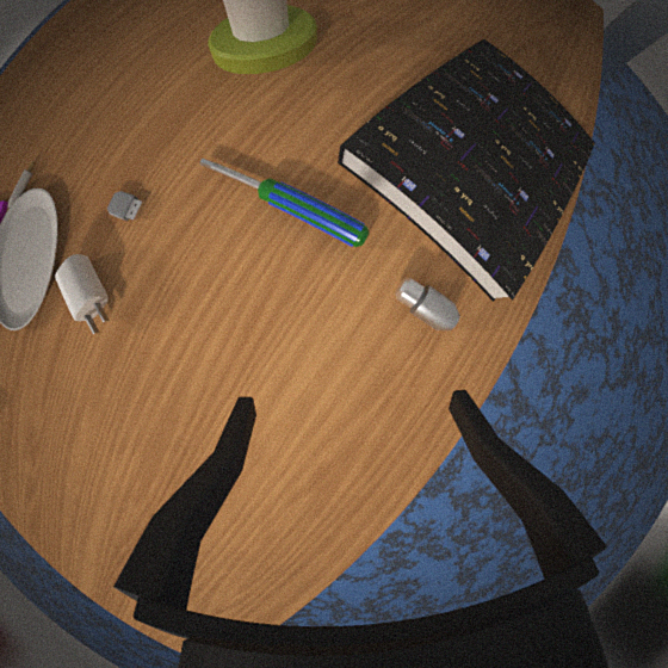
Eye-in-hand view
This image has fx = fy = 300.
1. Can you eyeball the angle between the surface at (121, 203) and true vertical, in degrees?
90 deg.
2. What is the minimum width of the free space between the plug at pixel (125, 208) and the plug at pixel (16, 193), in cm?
14.6 cm.
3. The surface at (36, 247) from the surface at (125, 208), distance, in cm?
11.5 cm.
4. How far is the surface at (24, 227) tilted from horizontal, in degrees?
0 deg.
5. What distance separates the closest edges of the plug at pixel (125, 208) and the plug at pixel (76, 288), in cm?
3.5 cm.
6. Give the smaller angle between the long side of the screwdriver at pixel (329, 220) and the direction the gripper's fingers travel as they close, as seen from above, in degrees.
30 deg.
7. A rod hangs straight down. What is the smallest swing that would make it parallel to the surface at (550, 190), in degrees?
90 deg.
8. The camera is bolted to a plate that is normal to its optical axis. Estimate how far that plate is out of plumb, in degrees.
86 deg.
